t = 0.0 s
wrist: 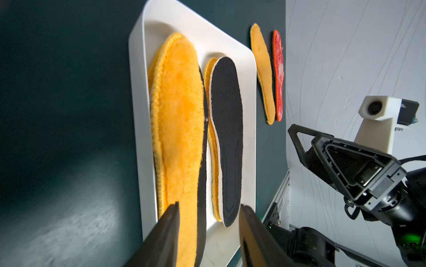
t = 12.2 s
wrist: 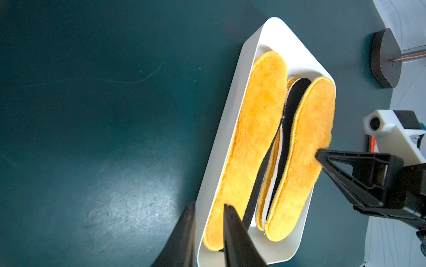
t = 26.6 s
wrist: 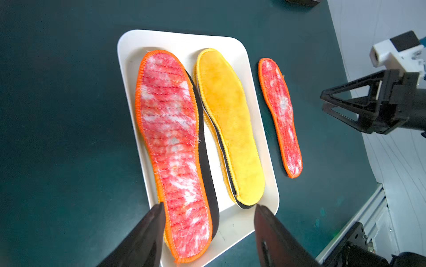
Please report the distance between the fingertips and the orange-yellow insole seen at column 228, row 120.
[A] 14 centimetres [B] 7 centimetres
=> A
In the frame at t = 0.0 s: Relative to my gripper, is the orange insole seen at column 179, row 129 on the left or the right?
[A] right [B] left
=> B
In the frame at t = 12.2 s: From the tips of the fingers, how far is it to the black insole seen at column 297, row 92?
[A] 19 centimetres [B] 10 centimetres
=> A
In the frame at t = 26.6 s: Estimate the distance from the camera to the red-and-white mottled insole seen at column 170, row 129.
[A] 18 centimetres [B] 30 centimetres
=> A
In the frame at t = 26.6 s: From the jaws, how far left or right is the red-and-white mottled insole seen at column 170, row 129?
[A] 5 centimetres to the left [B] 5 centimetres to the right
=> A
